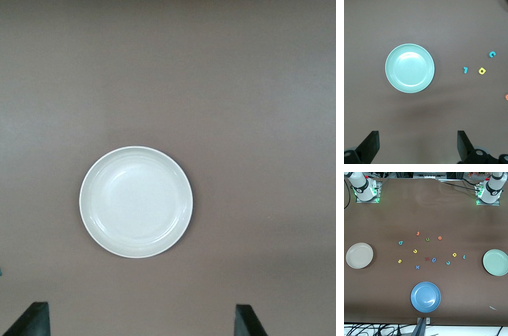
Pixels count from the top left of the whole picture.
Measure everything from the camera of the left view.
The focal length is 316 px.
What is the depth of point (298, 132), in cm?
56.4
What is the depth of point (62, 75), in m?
0.551
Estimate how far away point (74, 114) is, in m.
0.559
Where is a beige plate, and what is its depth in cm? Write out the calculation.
Pixel: (135, 202)
Endpoints: (78, 202), (193, 202)
Apparent size = 193 - 78 = 115 px
Actual size ≈ 20.0 cm
Depth = focal length × actual size / apparent size = 316 × 20.0 / 115 = 55.0 cm
